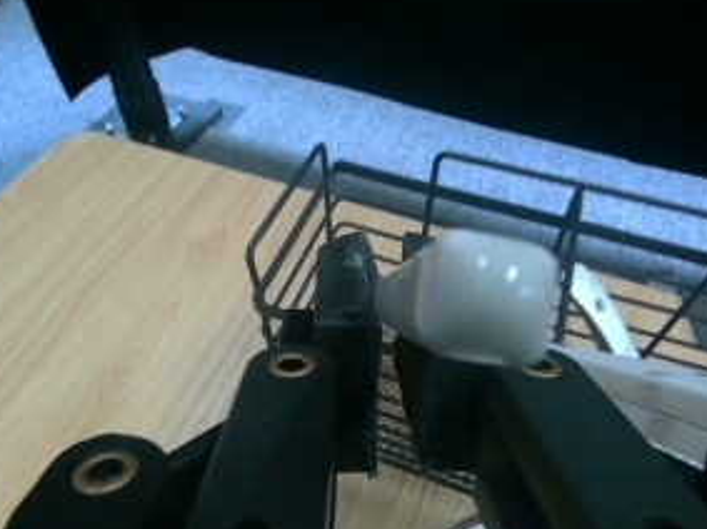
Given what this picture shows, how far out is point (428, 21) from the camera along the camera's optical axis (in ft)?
3.52

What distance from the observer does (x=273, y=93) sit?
5.192 feet

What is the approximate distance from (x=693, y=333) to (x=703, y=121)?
84.4 cm

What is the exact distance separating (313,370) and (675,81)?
1.11 m

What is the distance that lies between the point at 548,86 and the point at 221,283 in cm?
92.3

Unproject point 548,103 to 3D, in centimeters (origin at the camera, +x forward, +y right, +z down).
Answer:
(109.4, 38.7, -32.1)

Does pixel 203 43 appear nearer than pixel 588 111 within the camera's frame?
No

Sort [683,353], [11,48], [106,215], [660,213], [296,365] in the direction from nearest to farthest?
[296,365] → [683,353] → [106,215] → [660,213] → [11,48]

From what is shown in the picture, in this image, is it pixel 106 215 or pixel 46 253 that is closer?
pixel 46 253

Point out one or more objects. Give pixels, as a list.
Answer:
- basket (500, 178)
- white spoon (473, 293)

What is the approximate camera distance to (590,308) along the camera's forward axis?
0.22m

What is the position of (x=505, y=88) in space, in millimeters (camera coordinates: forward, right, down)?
(1107, 307, -356)

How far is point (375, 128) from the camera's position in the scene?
148.4 centimetres

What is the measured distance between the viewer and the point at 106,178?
420 millimetres

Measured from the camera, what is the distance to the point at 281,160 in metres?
1.39

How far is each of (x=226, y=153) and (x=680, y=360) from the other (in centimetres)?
126.2

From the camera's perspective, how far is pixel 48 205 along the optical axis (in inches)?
15.78

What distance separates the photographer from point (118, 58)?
1260 mm
